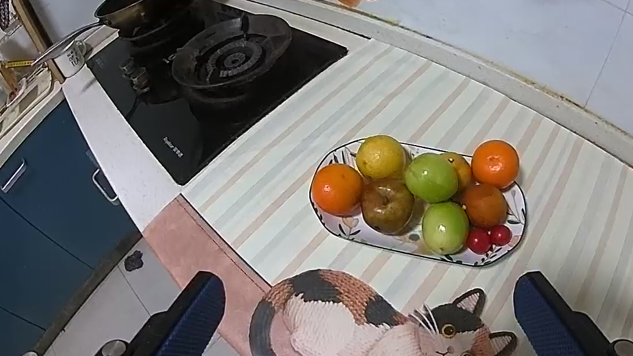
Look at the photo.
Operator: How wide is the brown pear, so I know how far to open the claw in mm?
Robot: about 61 mm
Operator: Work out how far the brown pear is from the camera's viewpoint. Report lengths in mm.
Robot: about 395 mm
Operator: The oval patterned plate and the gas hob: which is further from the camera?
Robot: the gas hob
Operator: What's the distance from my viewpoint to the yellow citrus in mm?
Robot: about 435 mm
